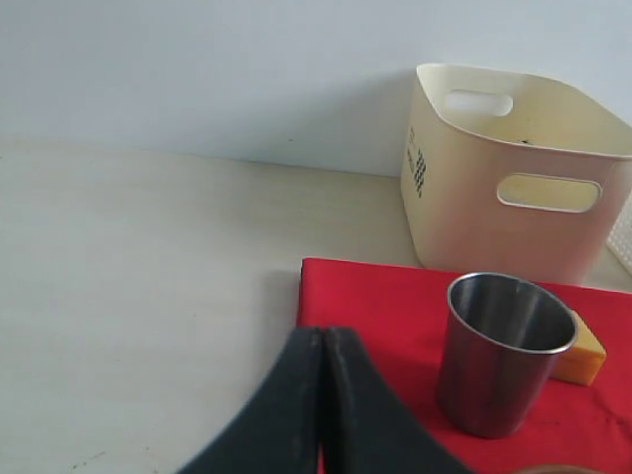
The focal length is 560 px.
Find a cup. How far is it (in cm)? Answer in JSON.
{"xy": [511, 329], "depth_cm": 36.5}
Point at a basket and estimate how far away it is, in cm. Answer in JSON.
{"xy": [521, 170], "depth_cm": 44.0}
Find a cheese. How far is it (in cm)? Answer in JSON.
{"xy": [579, 364], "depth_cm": 38.9}
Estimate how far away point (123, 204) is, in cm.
57.6
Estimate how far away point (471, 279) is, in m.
0.361
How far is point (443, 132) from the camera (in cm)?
47.8
